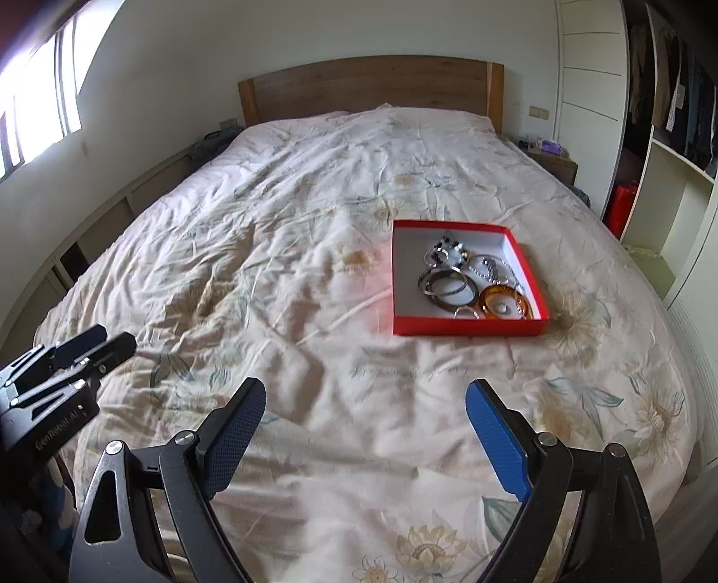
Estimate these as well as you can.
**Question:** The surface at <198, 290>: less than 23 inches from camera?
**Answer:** yep

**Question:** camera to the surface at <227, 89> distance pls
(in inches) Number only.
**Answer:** 55.9

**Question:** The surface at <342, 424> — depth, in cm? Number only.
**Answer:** 26.5

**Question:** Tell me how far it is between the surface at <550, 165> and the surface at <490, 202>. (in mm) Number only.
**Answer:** 1404

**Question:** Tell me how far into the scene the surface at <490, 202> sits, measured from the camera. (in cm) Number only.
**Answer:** 54.8

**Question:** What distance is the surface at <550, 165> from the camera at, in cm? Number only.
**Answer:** 134.4

